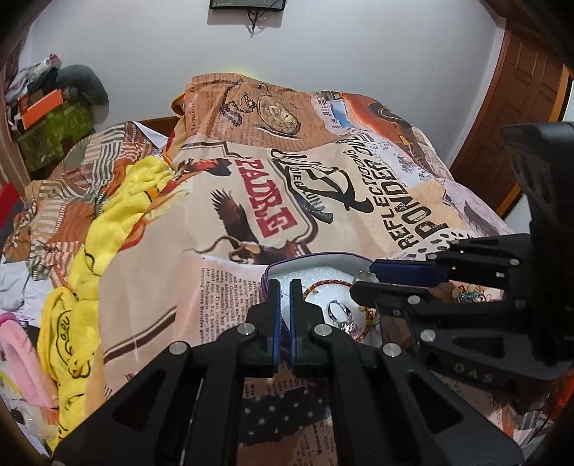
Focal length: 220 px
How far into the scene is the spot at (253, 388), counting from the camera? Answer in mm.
Roughly 121 millimetres

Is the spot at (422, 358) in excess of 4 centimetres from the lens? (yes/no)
Yes

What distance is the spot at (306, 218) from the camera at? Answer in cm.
Roughly 23.4 centimetres

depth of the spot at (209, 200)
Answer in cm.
Roughly 20.7 centimetres

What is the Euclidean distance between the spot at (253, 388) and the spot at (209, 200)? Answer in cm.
Roughly 17.1 centimetres

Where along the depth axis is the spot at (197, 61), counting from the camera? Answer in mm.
Roughly 921 millimetres

